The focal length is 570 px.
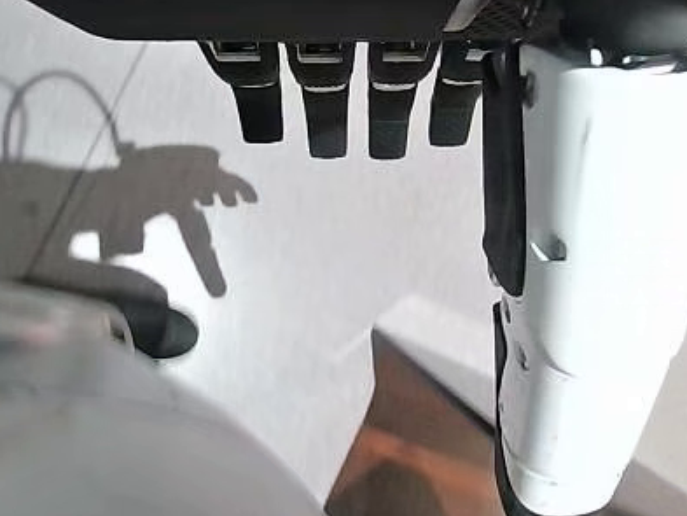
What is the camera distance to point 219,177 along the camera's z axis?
63.3 cm

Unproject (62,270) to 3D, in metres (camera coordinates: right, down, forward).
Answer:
(-0.280, 0.011, 0.584)

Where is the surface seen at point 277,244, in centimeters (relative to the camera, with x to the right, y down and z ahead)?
(-7.6, -1.7, 65.6)

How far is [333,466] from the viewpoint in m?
0.679

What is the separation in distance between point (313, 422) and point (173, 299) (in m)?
0.210

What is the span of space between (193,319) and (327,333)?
152 millimetres

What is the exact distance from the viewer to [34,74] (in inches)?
22.50

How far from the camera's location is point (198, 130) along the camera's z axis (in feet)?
2.052

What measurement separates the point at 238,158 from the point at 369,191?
164mm

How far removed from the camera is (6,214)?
56.7 centimetres

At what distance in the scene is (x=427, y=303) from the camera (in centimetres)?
72.2

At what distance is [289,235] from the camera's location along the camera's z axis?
26.01 inches

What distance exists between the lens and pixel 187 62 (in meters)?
0.621

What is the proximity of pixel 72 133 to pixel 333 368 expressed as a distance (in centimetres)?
38.0

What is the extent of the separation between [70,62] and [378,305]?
17.04 inches

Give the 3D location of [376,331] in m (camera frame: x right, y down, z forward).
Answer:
(0.040, 0.087, 0.696)

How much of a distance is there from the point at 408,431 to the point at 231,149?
392 millimetres

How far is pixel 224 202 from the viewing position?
63.6 centimetres
